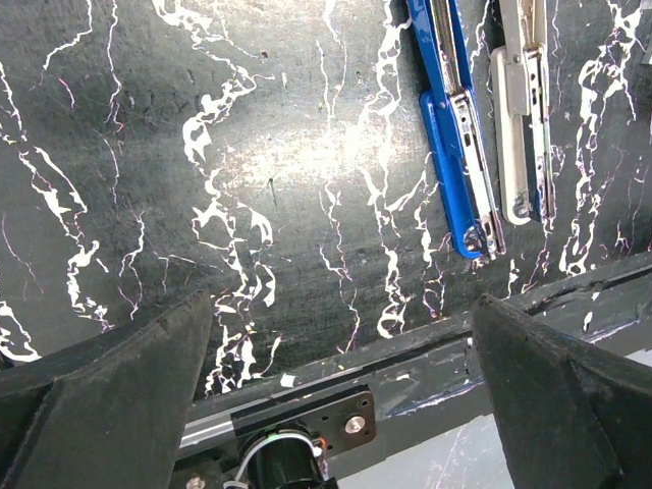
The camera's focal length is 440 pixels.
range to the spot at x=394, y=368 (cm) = 42
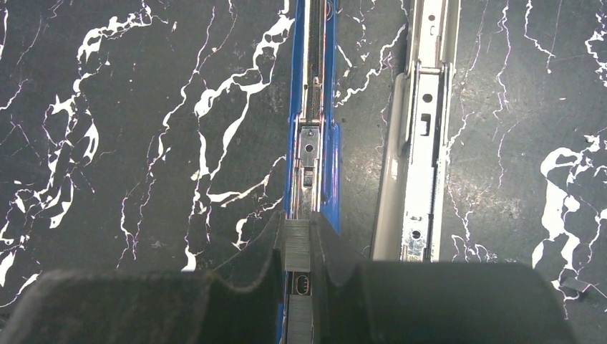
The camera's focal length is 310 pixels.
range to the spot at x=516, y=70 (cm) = 18
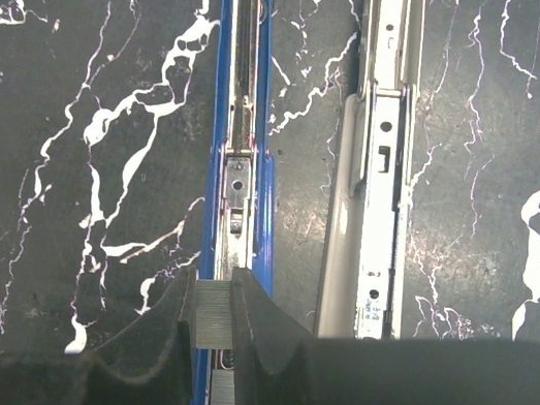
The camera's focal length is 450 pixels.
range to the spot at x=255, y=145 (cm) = 20
